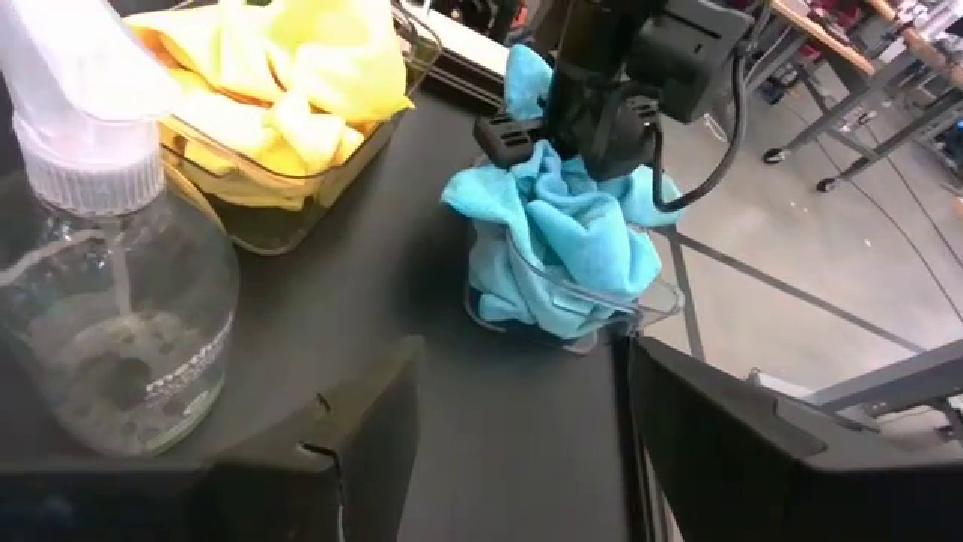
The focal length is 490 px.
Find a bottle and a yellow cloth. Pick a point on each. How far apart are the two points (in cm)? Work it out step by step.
Bottle: at (118, 264), depth ≈ 16.1 cm
Yellow cloth: at (276, 59), depth ≈ 32.9 cm
Difference in the image plane ≈ 14.3 cm
Depth difference = 32.9 − 16.1 = 16.8 cm
Straight-line distance = √(difference in the image plane² + depth difference²) = √(14.3² + 16.8²) = 22.1 cm
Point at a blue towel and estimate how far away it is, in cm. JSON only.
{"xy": [536, 202], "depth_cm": 37.5}
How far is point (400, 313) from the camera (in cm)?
40.6
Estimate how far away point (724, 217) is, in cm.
252.8
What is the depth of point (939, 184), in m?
4.727
